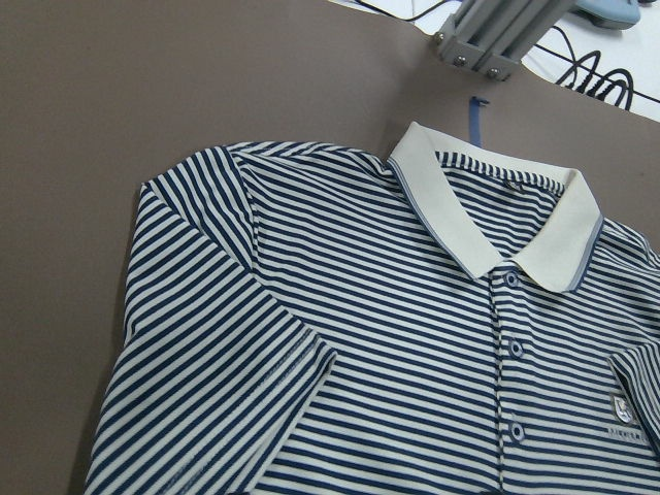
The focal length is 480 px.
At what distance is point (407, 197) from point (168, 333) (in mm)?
171

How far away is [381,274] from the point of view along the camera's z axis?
29.5 centimetres

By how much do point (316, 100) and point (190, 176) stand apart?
114mm

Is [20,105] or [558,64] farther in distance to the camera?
[558,64]

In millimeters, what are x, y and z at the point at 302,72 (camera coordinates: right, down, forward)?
(-20, -127, 343)

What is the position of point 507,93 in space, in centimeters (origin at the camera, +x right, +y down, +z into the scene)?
(15.2, -13.5, 41.2)

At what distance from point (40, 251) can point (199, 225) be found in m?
0.08

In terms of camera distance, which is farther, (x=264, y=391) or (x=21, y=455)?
(x=264, y=391)

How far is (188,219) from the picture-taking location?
0.26 meters

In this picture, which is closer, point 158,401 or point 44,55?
point 158,401

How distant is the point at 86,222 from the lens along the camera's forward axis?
0.25 metres

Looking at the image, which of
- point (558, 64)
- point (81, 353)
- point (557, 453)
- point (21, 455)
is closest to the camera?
point (21, 455)

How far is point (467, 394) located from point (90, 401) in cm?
20.1

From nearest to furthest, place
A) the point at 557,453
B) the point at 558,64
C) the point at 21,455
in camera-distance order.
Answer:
1. the point at 21,455
2. the point at 557,453
3. the point at 558,64

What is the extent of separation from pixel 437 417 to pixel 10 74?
1.007 feet

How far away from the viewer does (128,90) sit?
0.29m

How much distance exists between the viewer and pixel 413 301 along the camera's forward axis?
29.6 cm

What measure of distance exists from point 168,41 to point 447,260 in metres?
0.23

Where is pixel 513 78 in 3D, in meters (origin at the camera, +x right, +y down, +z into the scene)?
(0.160, -0.151, 0.421)

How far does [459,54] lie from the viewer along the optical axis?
388mm

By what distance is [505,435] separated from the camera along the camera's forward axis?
27.7 cm

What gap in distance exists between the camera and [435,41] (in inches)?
15.74

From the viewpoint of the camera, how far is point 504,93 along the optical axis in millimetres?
411
